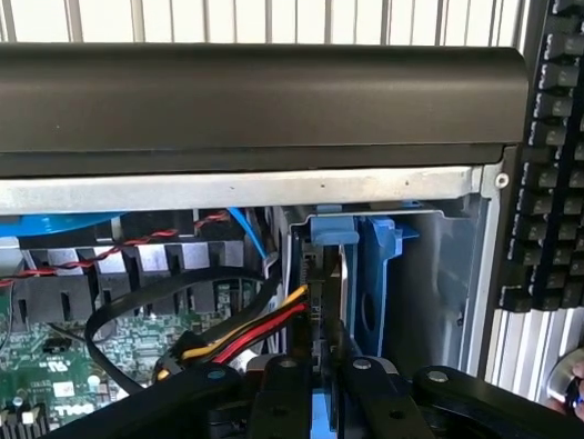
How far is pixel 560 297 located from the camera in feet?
1.09

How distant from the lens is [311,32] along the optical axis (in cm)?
28.8

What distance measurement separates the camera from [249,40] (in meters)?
0.28

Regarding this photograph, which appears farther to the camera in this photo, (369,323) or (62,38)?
(62,38)

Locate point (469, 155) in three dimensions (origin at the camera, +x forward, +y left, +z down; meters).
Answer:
(0.143, -0.058, -0.021)

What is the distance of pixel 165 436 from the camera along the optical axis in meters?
0.09

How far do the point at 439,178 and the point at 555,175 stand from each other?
20.4 cm

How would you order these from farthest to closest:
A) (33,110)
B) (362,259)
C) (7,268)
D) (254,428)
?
1. (7,268)
2. (362,259)
3. (33,110)
4. (254,428)

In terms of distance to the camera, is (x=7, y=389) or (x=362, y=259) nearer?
(x=362, y=259)

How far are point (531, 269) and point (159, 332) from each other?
27.8 centimetres

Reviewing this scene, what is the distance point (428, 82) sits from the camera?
0.448 ft

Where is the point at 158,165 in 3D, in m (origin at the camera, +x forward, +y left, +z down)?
(0.129, 0.040, -0.016)

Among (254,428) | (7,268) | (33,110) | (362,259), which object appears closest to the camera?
(254,428)

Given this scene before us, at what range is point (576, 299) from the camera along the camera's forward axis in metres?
0.34

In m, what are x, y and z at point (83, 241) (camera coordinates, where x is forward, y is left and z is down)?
(0.201, 0.097, 0.010)

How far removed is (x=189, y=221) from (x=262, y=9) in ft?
0.53

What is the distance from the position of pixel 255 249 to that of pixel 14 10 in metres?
0.21

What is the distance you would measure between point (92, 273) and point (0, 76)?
0.12m

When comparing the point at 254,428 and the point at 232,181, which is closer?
the point at 254,428

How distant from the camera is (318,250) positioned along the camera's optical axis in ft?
0.54

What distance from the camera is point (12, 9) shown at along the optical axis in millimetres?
259

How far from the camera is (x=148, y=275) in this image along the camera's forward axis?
0.22m
